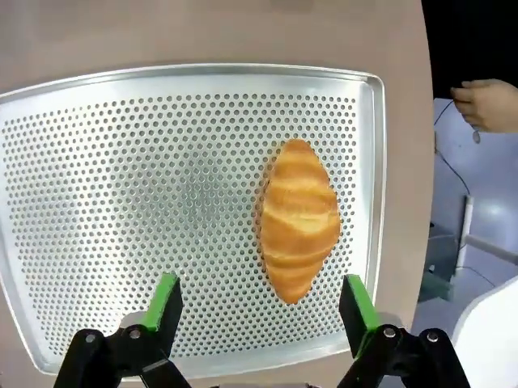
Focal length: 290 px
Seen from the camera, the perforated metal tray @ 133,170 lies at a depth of 23 centimetres.
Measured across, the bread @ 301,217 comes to 7 centimetres.
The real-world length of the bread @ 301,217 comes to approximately 14 centimetres.
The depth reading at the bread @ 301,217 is 22 centimetres.
